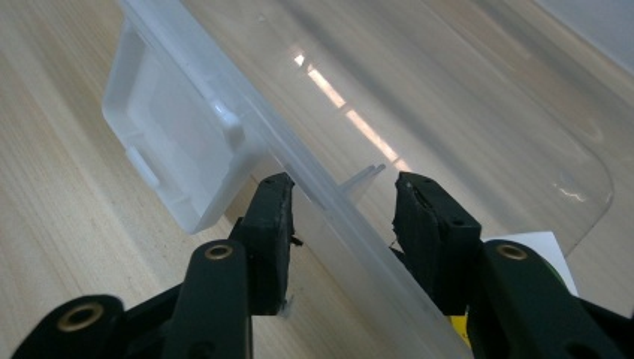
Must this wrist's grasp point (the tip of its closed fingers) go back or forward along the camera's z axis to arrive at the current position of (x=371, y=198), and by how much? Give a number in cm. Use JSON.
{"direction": "forward", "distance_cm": 7.1}

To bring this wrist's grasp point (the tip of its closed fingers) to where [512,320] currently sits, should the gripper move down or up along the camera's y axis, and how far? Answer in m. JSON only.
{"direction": "down", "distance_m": 0.017}

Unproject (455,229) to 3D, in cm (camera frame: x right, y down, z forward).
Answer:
(3.0, 1.1, 7.1)

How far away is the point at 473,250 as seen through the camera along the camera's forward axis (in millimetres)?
72

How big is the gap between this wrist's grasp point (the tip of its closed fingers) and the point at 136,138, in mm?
82

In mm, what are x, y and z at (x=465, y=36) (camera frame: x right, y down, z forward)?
(106, -101, 230)

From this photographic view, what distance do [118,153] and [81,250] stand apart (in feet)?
0.178

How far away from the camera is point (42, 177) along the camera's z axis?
0.569 feet

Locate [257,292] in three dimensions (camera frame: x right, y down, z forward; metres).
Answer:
(-0.014, 0.027, 0.076)

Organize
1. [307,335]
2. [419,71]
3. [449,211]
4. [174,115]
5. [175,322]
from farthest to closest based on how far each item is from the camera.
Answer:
[419,71] → [307,335] → [174,115] → [449,211] → [175,322]

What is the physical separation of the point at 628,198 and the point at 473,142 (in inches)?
3.91

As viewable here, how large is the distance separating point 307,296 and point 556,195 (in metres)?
0.160

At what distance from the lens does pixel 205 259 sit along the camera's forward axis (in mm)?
67

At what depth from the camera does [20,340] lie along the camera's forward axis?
5.85 inches

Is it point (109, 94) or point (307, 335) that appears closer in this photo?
point (109, 94)

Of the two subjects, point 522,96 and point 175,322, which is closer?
point 175,322

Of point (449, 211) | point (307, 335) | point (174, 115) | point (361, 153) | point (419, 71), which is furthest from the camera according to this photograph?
point (419, 71)

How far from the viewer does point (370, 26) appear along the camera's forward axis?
0.740ft

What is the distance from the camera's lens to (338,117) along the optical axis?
19.9cm

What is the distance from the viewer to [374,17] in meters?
0.228

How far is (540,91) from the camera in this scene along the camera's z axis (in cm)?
21.9

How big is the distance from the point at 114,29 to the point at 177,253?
0.154 meters

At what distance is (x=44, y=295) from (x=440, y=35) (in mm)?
279

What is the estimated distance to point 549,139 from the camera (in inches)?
8.13

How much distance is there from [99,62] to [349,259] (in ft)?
0.632

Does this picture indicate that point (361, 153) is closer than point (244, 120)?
No

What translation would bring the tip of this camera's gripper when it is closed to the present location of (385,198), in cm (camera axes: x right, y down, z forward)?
(3.0, 0.4, 7.2)
